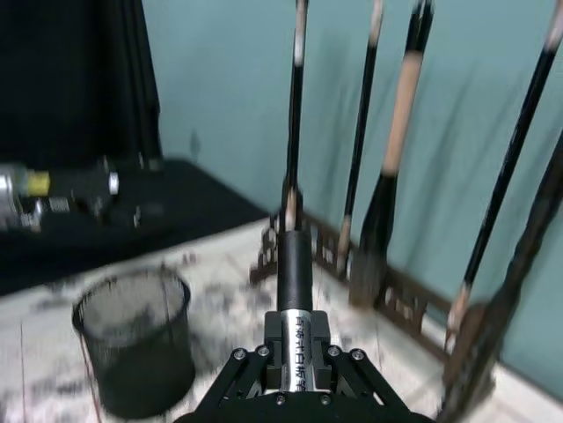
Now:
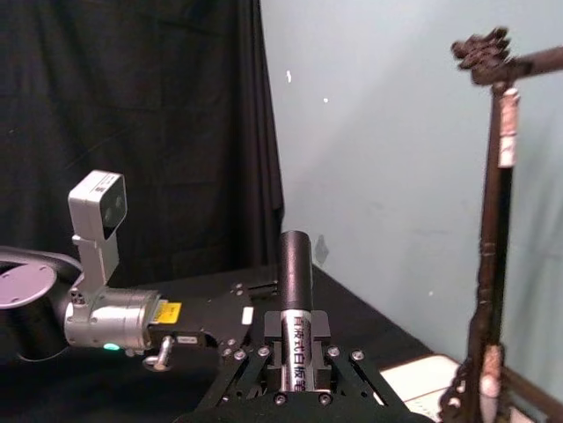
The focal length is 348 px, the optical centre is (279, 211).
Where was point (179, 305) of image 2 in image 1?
[46, 173]
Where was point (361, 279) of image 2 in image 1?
[227, 166]
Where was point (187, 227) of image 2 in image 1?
[52, 121]
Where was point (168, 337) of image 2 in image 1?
[39, 200]
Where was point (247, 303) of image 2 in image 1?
[113, 174]
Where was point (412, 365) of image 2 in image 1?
[258, 226]
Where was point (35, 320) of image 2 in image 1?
out of view
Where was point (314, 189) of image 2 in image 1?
[186, 83]
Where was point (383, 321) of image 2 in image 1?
[242, 198]
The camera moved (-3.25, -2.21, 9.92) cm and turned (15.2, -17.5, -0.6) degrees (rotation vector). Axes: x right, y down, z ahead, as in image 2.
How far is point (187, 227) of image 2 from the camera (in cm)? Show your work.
In image 1: (52, 121)
Lens distortion: small
With the camera's turn undone = (52, 121) rotated by (-15.2, 17.5, 0.6) degrees = (187, 220)
Parallax in y = 220 - 227 = -7 px, too small to triangulate
Depth by eye ≈ 93.1 cm
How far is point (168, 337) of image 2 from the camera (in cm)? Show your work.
In image 1: (39, 200)
Lens distortion: small
With the camera's turn undone = (39, 200) rotated by (-15.2, 17.5, 0.6) degrees = (168, 288)
Parallax in y = 288 - 337 = -49 px
Pixels from centre = 288 - 211 = 77 px
Depth = (focal length × move down - pixels from centre × move ahead) / parallax = (348 × (-2.21) - 77 × 9.92) / (-49) = (-769.08 - 763.84) / (-49) = -1532.92 / (-49) = 31.3 cm
